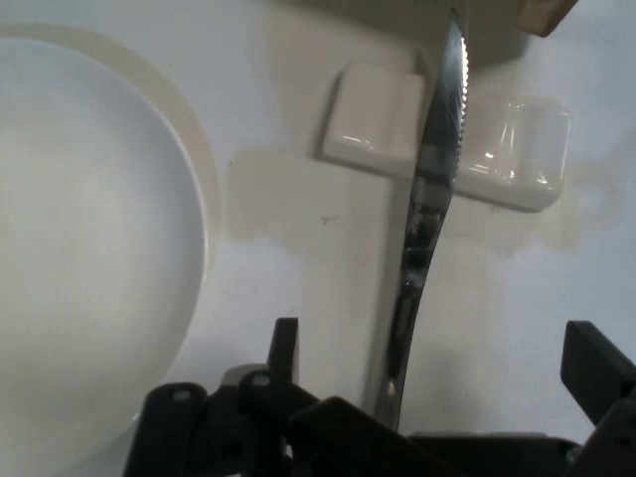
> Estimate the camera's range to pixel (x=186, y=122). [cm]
26.8 cm or so.
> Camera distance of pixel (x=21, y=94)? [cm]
The camera is 25.8 cm from pixel (x=21, y=94).
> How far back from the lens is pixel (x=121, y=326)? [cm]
Pixel (x=121, y=326) sits about 24.7 cm away.
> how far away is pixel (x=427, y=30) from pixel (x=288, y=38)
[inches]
Close to 2.5 in.
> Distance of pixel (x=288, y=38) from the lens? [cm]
It's about 27.4 cm away.
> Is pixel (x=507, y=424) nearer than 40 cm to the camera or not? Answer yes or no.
Yes
